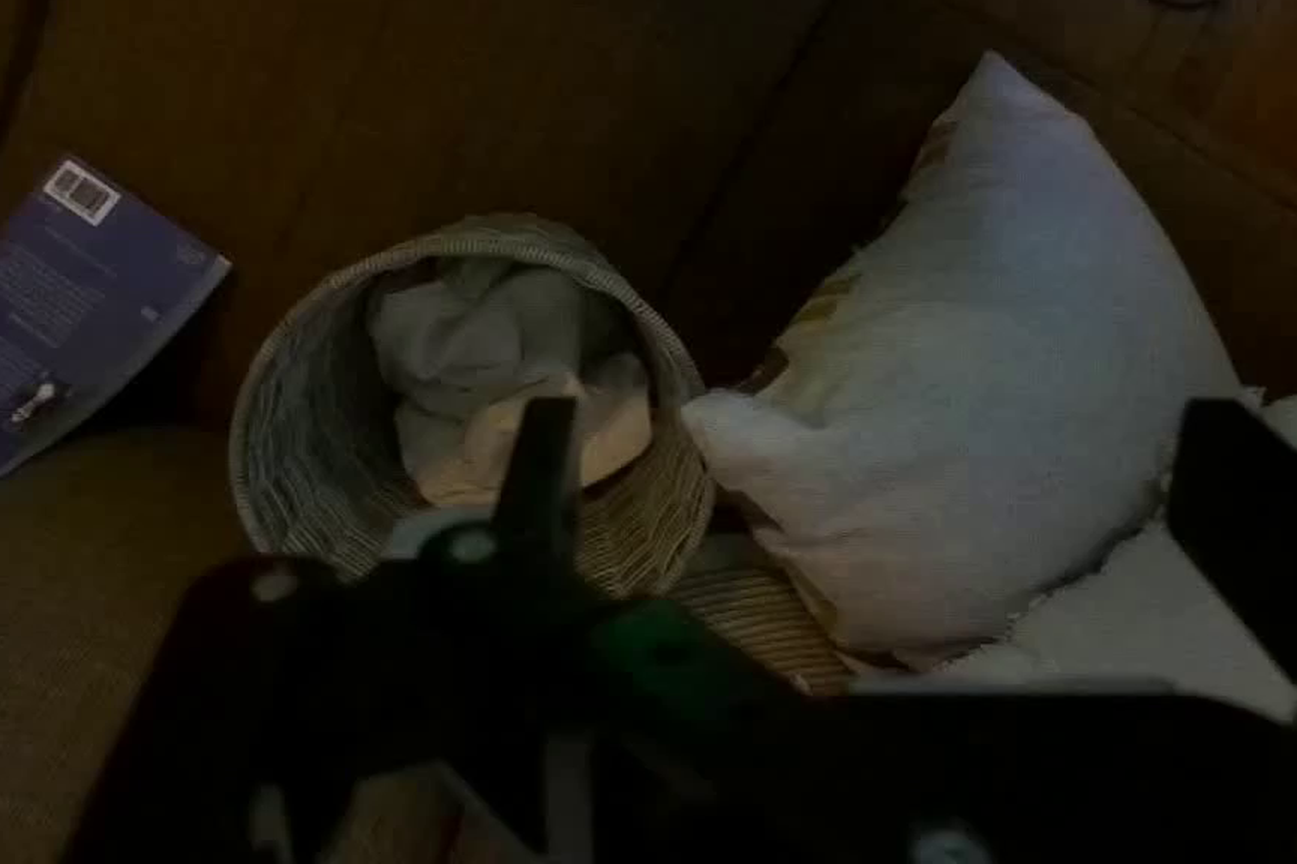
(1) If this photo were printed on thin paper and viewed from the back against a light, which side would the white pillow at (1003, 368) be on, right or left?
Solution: left
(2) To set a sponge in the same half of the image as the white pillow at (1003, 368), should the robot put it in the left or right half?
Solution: right
